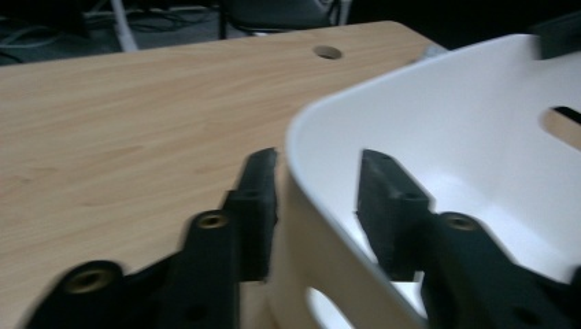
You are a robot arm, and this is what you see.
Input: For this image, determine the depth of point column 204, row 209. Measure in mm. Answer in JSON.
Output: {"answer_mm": 251}
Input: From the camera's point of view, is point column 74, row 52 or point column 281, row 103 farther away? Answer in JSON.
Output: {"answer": "point column 74, row 52"}
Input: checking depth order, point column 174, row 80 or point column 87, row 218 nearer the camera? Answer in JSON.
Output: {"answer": "point column 87, row 218"}
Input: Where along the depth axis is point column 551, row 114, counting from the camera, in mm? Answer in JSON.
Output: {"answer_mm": 440}
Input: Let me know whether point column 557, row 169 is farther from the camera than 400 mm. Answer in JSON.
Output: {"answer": false}
